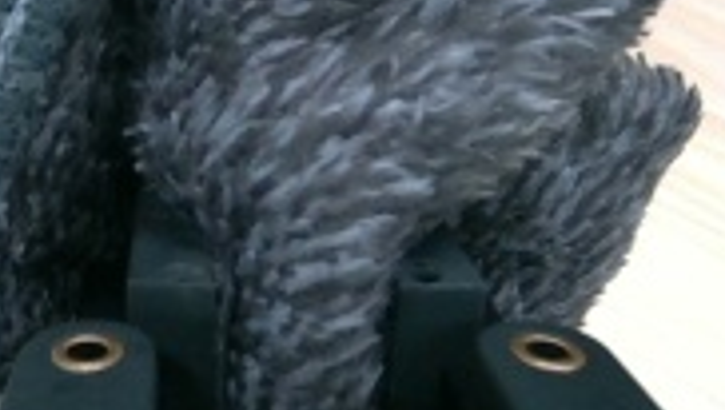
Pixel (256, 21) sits 73 millimetres from the camera.
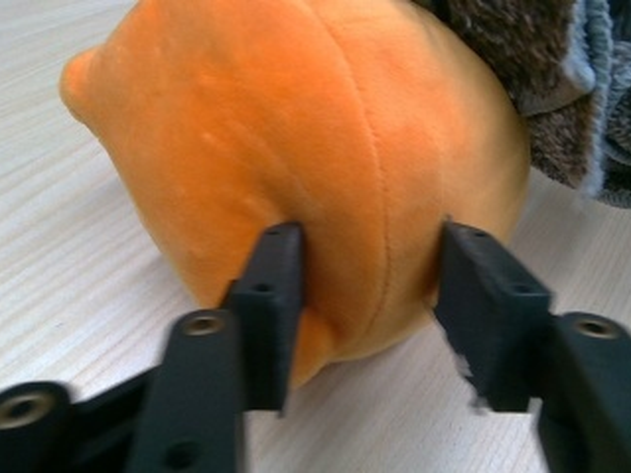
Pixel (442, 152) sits 92 millimetres from the camera.
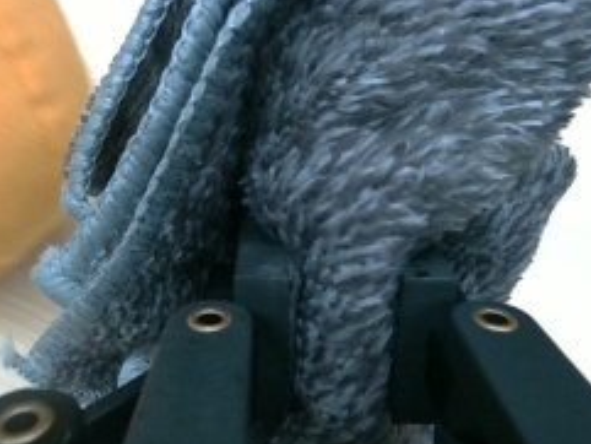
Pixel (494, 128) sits 68 millimetres from the camera.
